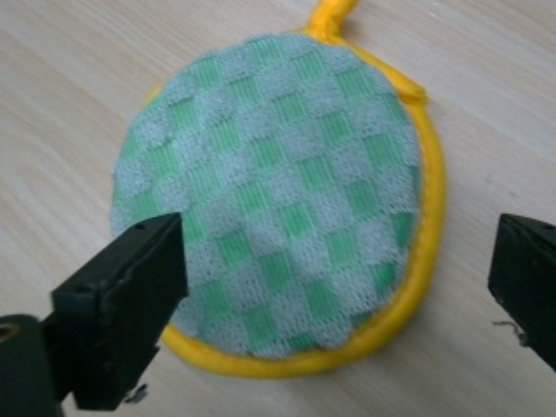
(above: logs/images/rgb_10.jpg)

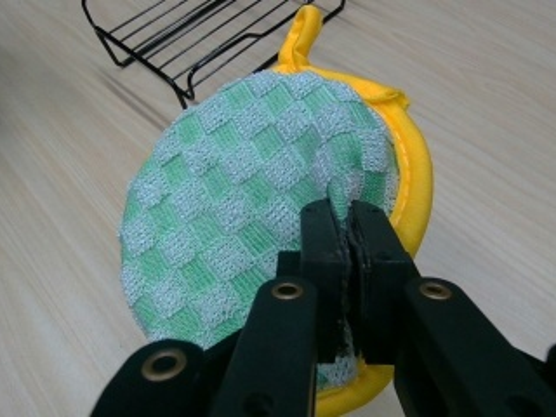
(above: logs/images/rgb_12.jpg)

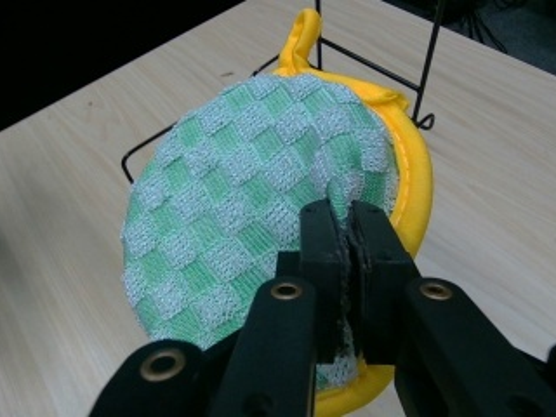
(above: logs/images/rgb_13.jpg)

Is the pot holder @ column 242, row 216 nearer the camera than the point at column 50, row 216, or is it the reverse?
The pot holder @ column 242, row 216 is closer to the camera.
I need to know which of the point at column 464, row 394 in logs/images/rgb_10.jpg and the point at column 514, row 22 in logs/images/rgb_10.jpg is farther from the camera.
The point at column 514, row 22 in logs/images/rgb_10.jpg is the farther one.
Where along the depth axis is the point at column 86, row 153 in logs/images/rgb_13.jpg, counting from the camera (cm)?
38.0 cm.
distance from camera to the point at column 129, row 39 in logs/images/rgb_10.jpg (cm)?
It's roughly 17.8 cm from the lens.
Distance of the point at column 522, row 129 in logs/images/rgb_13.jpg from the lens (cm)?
31.5 cm, roughly.
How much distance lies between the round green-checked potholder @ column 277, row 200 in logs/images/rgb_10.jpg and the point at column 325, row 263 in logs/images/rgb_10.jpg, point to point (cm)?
My estimate is 2.4 cm.
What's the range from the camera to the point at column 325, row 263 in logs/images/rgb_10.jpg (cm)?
That's 11.2 cm.
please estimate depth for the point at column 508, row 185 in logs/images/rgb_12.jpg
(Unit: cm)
The camera is 25.7 cm from the point at column 508, row 185 in logs/images/rgb_12.jpg.
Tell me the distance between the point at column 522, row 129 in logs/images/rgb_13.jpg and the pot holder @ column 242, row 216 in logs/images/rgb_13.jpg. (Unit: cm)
approx 31.3 cm
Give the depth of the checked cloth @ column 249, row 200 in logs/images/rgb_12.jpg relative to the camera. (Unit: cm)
Around 9.9 cm.
